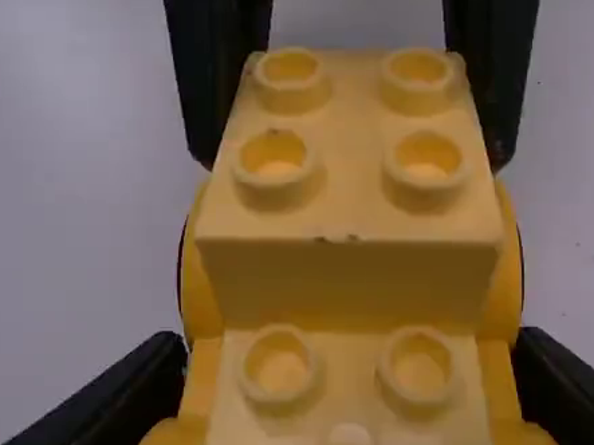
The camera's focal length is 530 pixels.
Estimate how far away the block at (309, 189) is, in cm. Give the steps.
Actual span ≈ 3.4 cm
Endpoints: (207, 189), (494, 191)
Apparent span = √((494 - 207)² + (191 - 189)²) = 287 px
Depth = focal length × actual span / apparent span = 530 × 3.4 / 287 = 6.3 cm
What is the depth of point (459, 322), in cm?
6.5
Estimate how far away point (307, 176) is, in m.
0.060
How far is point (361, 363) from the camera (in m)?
0.062
